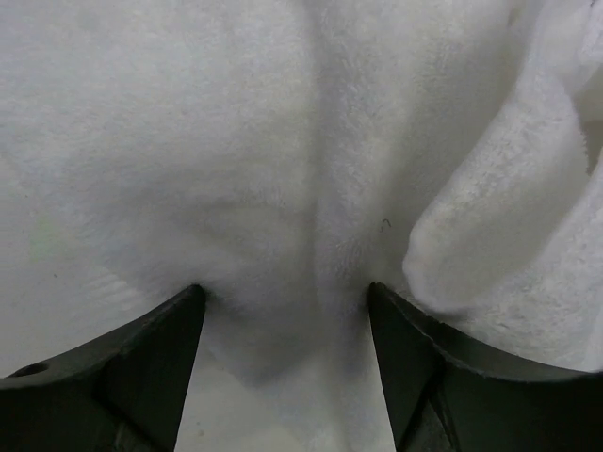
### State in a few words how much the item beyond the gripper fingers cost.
Can't tell from a photo.

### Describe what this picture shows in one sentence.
A crumpled, soft whitish cloth lies on a pale surface, with two dark gripper fingers reaching in from the bottom of the view.

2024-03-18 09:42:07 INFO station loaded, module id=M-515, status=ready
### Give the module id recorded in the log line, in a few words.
M-515

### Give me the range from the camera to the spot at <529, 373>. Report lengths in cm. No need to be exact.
6 centimeters

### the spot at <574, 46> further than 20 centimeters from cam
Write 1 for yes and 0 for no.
0

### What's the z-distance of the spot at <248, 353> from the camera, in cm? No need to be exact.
16 centimeters

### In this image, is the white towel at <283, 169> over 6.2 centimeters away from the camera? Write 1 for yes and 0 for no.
1

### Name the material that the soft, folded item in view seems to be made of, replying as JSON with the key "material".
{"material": "fabric"}

